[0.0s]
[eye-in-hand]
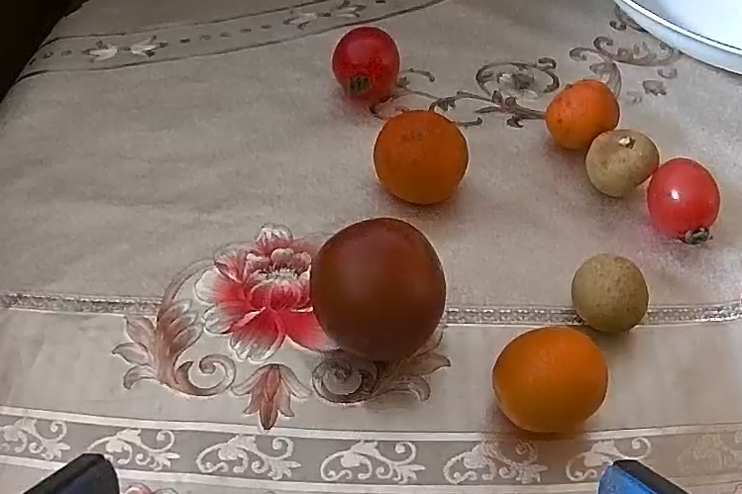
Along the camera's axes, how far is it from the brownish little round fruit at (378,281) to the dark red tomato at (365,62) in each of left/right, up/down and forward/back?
0.2 cm left, then 9.5 cm up, then 9.2 cm forward
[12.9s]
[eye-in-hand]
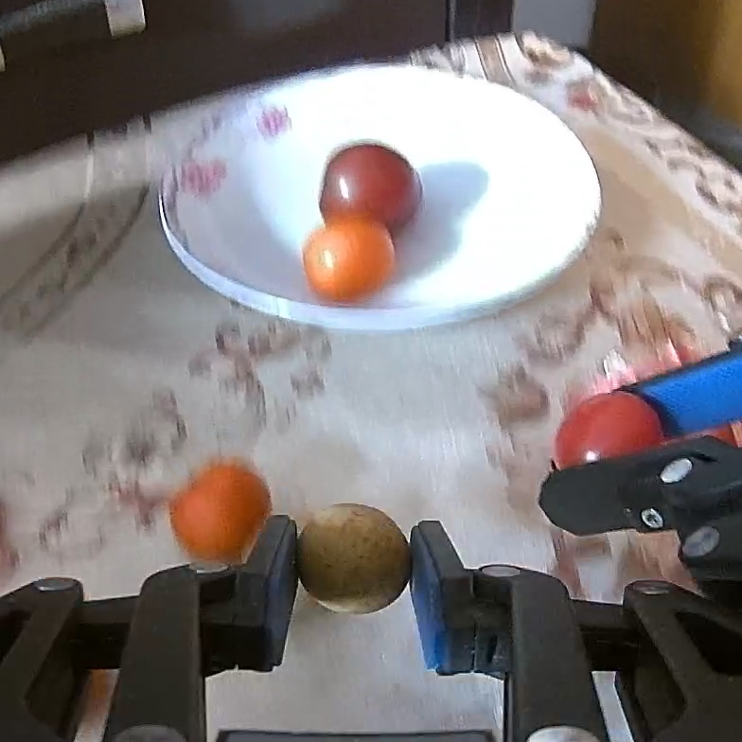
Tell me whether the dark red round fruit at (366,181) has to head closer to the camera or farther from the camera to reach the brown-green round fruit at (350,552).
closer
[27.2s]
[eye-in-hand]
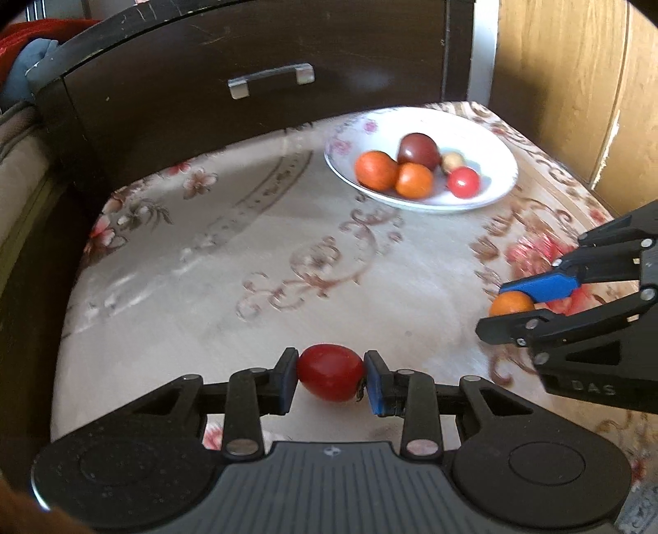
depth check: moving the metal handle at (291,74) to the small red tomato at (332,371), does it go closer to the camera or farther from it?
closer
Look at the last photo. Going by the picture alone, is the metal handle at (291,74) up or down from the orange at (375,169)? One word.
up
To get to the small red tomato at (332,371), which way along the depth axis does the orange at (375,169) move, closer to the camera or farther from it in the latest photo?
closer
